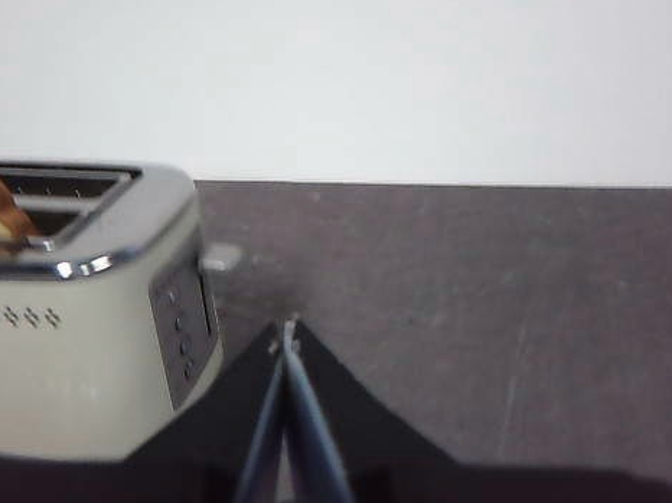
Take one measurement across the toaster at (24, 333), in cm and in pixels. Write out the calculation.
True span ≈ 20.9 cm
Endpoints: (21, 455), (29, 164)
Apparent span = √((29 - 21)² + (455 - 164)²) = 291 px
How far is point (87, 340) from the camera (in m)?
0.389
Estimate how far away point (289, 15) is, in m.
0.754
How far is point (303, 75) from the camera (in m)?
0.786
